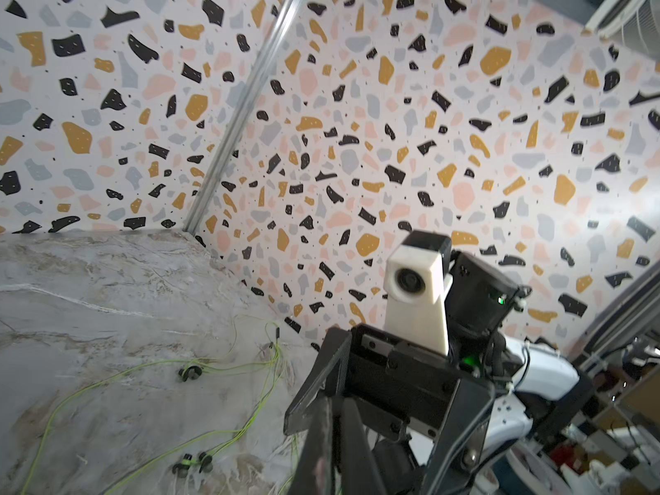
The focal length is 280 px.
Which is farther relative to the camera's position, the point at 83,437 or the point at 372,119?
the point at 372,119

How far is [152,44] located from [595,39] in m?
0.952

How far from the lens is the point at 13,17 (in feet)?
1.352

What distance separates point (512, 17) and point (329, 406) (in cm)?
91.3

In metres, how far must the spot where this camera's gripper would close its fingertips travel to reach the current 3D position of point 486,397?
0.120

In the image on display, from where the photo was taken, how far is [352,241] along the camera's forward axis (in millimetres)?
793

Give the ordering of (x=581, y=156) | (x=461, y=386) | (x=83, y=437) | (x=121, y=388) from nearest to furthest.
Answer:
(x=461, y=386), (x=83, y=437), (x=121, y=388), (x=581, y=156)

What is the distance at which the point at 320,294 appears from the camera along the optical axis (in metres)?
0.828

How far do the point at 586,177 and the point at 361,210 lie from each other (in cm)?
54.3

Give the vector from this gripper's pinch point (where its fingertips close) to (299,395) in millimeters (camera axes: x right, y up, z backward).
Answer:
(-23, -34, -80)

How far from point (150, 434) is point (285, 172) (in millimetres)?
637

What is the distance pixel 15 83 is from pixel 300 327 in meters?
0.724

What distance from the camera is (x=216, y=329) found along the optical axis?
0.616 metres

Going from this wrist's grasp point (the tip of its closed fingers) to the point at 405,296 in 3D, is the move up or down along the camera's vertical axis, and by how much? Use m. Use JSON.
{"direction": "up", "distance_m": 0.021}

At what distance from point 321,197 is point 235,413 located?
53.6cm

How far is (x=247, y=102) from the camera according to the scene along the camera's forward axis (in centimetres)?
80.9

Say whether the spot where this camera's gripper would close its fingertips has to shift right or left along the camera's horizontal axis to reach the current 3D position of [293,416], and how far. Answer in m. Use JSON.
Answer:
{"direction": "left", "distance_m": 0.026}

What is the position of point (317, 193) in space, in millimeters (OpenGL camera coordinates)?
(-36, 144, -808)

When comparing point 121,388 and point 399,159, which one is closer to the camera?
point 121,388

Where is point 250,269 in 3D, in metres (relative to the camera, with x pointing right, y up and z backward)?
(-0.247, -0.068, -0.875)

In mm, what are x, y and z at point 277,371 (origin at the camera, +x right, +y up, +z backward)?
(-117, -262, -623)

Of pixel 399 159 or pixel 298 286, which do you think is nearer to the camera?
pixel 399 159

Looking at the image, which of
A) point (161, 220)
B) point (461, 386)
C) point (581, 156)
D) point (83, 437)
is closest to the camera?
point (461, 386)

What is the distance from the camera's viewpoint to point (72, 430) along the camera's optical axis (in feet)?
1.132

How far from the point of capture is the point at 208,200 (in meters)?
0.889

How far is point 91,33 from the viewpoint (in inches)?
19.03

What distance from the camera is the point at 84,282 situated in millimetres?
524
